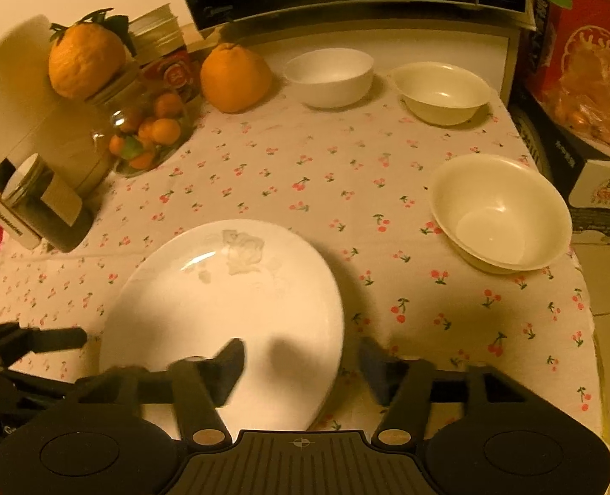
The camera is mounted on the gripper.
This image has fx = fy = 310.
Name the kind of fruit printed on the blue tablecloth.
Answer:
The tablecloth is pale, not blue; it has cherries.
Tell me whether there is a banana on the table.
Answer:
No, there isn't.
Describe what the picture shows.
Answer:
A black gripper is over a table with a cherry-patterned cloth, holding a large white plate, several bowls, jars and orange citrus fruit.
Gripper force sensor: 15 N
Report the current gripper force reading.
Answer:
15 N
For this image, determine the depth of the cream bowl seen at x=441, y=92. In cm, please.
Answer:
33.2
